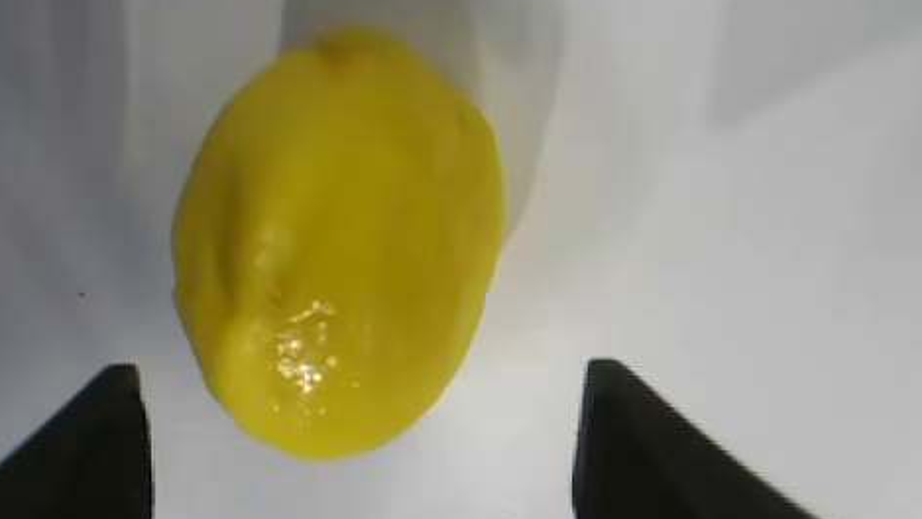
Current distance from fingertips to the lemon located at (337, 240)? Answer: 29 millimeters
